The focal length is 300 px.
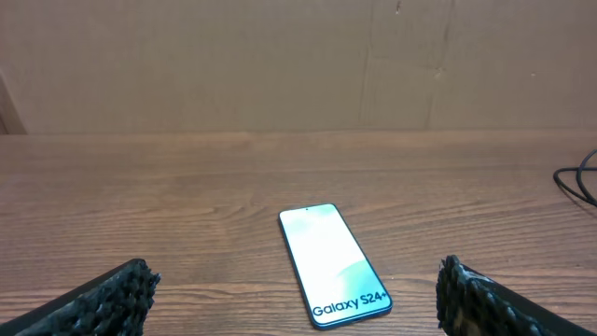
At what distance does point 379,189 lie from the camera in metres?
0.438

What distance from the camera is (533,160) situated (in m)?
0.524

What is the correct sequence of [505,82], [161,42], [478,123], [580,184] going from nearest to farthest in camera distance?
[580,184] < [161,42] < [505,82] < [478,123]

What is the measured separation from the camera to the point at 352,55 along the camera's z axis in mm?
563

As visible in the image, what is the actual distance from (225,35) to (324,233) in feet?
1.294

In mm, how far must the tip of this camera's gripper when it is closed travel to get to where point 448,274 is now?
47

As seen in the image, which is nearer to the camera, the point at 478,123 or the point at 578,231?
the point at 578,231

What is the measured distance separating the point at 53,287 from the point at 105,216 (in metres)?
0.108

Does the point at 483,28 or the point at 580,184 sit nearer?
the point at 580,184

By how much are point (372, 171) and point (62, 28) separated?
0.573 m

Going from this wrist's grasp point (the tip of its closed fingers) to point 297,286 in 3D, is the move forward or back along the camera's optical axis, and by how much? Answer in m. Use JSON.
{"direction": "forward", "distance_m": 0.197}

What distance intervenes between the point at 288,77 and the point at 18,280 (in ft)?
1.549

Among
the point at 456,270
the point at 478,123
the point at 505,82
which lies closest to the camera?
the point at 456,270

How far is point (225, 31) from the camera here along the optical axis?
0.529 m

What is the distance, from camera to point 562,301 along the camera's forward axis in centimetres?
28.1

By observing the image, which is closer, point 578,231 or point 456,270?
point 456,270

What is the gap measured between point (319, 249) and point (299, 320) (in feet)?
0.261

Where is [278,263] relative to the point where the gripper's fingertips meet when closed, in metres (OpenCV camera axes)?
(-0.021, 0.066, 0.222)

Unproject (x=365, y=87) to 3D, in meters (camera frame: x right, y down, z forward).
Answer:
(0.128, -0.159, 0.592)

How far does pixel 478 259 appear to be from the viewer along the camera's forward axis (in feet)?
1.063

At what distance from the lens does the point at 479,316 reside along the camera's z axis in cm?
7.7

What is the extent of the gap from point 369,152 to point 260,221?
0.256 meters

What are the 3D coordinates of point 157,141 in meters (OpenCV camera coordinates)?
(-0.271, -0.052, 0.574)

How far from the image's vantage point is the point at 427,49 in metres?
0.566

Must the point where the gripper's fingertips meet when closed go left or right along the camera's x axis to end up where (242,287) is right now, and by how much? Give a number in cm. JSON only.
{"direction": "left", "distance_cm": 5.4}

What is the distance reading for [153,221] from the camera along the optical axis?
37.2 centimetres

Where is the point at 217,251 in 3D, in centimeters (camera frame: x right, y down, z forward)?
(-8.9, 9.1, 33.1)
